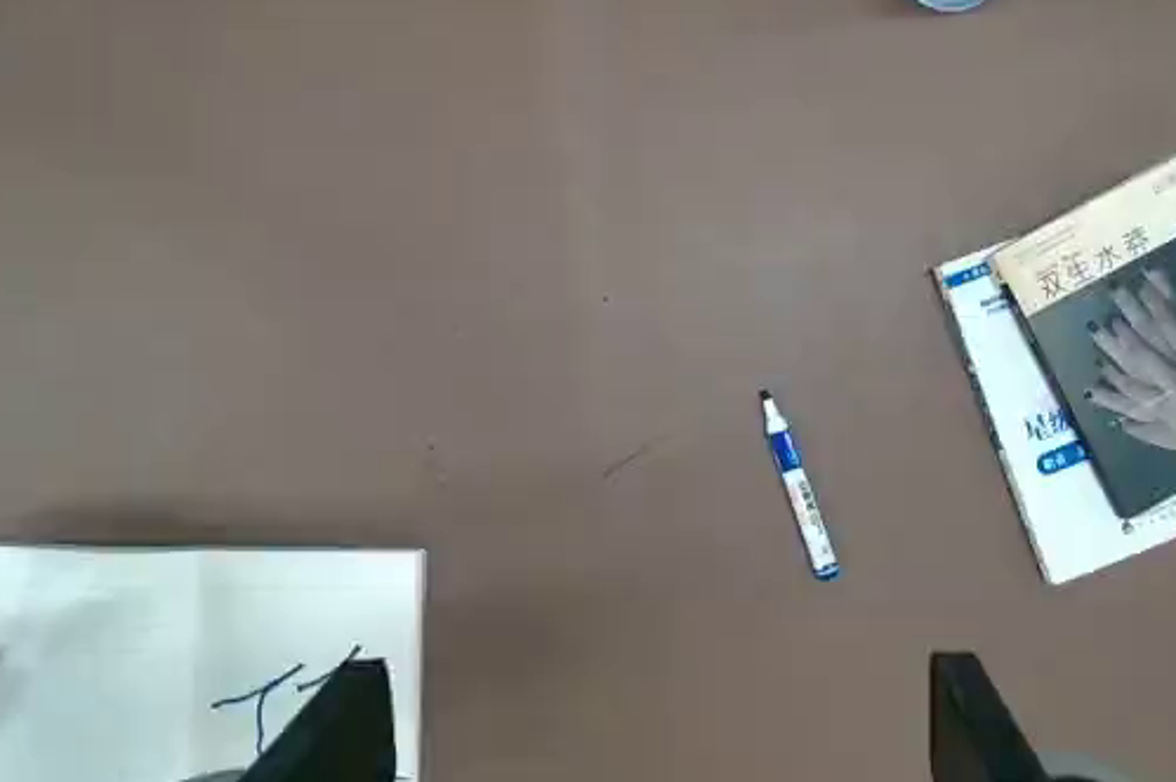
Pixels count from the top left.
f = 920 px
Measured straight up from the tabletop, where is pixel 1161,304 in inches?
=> Its height is 1.2 in.
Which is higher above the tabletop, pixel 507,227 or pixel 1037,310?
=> It's pixel 1037,310.
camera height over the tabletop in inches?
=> The camera is at 24.9 in.
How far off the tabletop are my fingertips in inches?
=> The drop is 18.7 in.
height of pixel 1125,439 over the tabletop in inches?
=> It's 1.0 in up.
